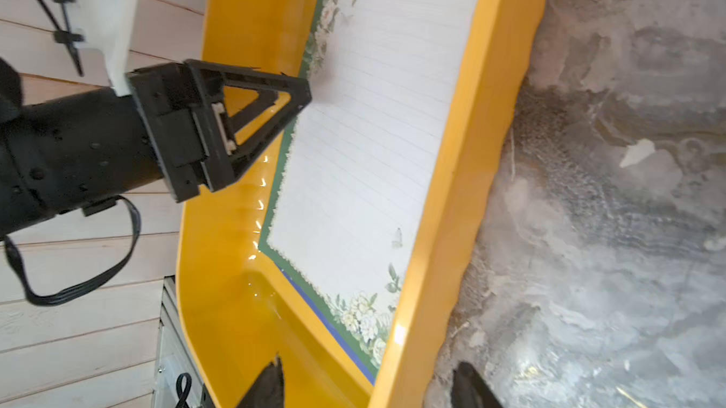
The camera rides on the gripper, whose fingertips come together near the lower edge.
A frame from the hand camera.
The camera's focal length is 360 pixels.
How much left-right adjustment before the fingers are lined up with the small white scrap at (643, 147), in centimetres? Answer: right by 10.5 centimetres
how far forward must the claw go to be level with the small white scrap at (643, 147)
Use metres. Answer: about 0.068 metres
